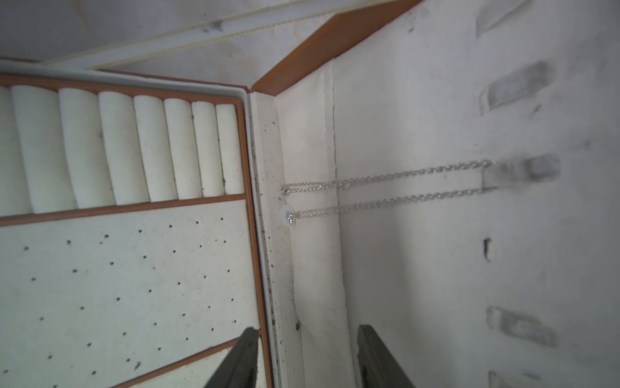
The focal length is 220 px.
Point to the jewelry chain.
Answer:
[386, 201]

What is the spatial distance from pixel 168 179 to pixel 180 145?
0.065 ft

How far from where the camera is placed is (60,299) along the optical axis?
0.103 m

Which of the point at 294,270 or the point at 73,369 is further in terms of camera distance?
the point at 294,270

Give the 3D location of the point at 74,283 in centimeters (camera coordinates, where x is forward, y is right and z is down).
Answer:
(10.6, -11.4, 3.5)

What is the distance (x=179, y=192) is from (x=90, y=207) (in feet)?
0.128

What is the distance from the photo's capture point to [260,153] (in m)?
0.152

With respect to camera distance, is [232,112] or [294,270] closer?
[232,112]

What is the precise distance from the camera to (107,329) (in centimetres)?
11.4

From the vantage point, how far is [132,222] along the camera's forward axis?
116mm

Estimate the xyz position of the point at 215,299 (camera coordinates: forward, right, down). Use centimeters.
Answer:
(14.4, -6.1, 5.8)

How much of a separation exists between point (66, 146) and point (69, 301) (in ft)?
0.228

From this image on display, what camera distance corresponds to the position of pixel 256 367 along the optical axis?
0.087m

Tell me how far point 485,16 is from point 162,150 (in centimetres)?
15.4

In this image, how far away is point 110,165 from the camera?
0.358 ft

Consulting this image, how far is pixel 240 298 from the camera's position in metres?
0.154

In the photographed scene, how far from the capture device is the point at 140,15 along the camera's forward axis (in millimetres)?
166
